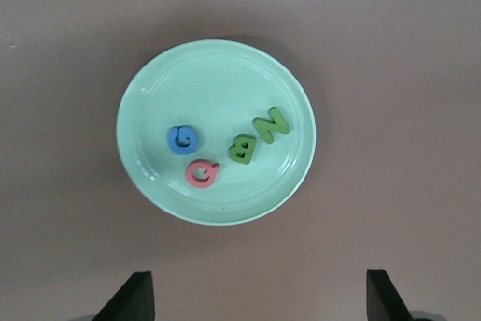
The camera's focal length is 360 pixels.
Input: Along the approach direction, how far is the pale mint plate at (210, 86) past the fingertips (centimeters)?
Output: around 21.6 cm
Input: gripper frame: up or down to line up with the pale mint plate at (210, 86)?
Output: up
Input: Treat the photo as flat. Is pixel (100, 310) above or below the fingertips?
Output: below
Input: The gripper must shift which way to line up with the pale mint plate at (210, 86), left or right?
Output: left
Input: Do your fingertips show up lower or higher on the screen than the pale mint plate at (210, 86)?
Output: lower
